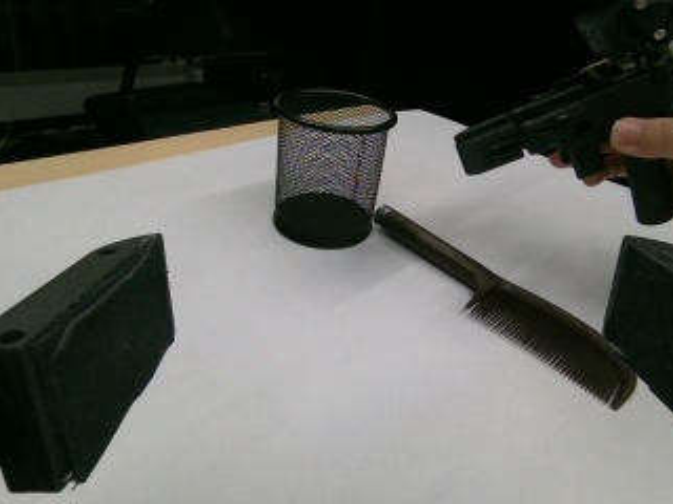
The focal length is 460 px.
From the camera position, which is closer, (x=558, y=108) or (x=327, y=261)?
(x=558, y=108)

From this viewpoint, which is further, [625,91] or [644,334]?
[625,91]

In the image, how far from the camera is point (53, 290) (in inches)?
2.81

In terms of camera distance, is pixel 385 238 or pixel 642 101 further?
pixel 385 238

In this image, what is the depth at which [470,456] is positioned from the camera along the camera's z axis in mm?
220

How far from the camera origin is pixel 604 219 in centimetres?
45.9

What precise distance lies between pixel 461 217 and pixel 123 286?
0.382 meters

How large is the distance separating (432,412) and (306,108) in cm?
24.6

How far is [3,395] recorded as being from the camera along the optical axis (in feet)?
0.197

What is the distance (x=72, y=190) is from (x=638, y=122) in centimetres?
41.9

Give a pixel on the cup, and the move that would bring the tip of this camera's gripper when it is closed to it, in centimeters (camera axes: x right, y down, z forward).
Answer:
(333, 166), offset (-1.7, -6.1, 20.8)

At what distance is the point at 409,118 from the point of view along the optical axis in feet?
2.179

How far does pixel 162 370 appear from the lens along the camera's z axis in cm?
24.6

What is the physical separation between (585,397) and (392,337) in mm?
118

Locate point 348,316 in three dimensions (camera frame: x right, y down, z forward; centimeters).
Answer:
(0.8, 4.2, 29.7)

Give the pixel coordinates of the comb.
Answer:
[524,305]

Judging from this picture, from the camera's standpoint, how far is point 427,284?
1.093 ft

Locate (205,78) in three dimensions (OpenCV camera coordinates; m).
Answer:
(-0.467, -0.620, 1.650)

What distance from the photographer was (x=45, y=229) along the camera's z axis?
34.0 centimetres
